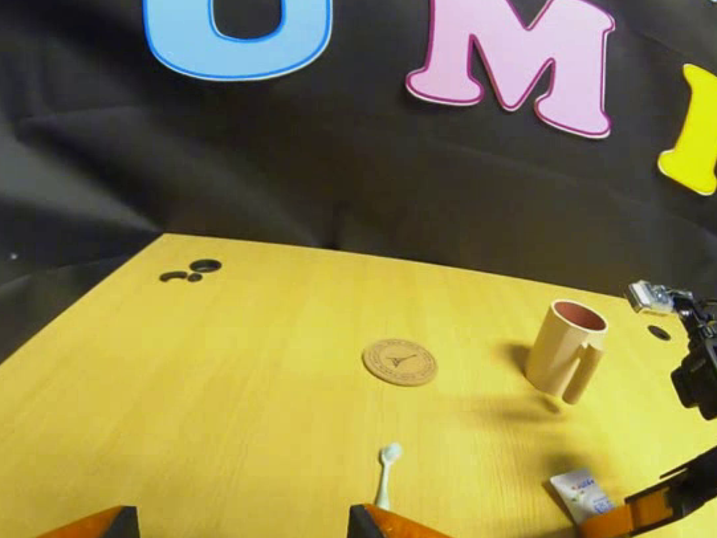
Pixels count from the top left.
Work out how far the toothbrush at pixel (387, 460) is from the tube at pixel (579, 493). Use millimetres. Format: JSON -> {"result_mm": 186}
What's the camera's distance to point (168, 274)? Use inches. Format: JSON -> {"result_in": 23.4}
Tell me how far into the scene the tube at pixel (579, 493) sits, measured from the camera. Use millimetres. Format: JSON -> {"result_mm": 291}
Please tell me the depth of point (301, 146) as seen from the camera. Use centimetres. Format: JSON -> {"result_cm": 64.4}
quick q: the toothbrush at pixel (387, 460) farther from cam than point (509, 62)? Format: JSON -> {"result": false}
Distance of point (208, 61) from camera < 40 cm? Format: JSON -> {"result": false}
